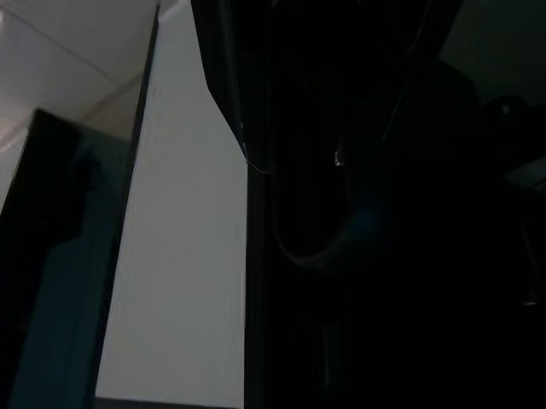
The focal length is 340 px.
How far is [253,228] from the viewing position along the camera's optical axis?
0.429 meters

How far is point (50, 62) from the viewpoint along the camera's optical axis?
36.83 inches

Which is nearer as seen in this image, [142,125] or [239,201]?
[239,201]

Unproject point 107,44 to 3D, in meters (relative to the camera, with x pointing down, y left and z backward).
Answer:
(-0.452, 0.454, -0.897)

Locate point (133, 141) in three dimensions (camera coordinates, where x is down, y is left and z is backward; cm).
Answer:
(-14.3, 28.9, -68.2)

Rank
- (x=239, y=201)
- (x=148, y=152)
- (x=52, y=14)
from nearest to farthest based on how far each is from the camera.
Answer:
1. (x=239, y=201)
2. (x=148, y=152)
3. (x=52, y=14)

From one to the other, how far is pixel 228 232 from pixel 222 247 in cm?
2.3

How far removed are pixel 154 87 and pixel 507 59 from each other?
39.75 inches

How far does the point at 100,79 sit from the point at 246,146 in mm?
1122

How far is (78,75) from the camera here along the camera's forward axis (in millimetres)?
976

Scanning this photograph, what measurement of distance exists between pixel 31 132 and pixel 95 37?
0.408 meters

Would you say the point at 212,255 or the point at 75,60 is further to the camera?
the point at 75,60

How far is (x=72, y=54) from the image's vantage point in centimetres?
91.6

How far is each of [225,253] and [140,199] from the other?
0.820 feet

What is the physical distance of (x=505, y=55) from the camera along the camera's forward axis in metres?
0.973

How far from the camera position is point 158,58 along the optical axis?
733mm

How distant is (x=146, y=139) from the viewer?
0.663 meters

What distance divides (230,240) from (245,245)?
0.090ft

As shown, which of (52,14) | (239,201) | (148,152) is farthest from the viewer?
(52,14)

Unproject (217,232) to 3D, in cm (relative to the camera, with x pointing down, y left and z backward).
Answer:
(3.1, 7.9, -46.8)

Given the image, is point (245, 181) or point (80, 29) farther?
point (80, 29)

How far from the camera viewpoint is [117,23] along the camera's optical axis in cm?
85.2

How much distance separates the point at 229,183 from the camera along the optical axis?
0.484 metres
